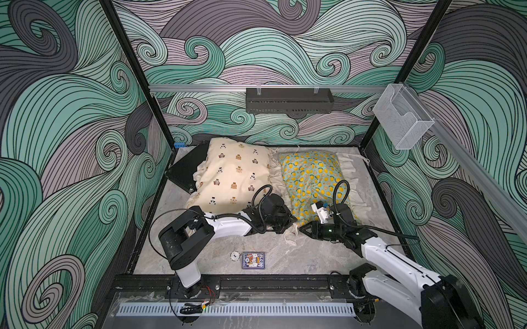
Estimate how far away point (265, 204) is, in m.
0.683
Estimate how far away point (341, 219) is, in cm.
65.2
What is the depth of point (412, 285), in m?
0.454
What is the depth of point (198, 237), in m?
0.456
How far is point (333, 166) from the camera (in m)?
1.018
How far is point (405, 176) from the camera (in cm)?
93.3
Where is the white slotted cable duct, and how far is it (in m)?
(343, 309), 0.710 m
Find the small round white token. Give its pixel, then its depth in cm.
(234, 255), 82.4 cm
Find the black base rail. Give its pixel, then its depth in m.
(211, 283), 0.755 m
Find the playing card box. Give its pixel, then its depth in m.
(250, 260), 0.799 m
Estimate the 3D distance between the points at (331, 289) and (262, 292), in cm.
25.8
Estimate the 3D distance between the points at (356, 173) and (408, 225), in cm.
32.9
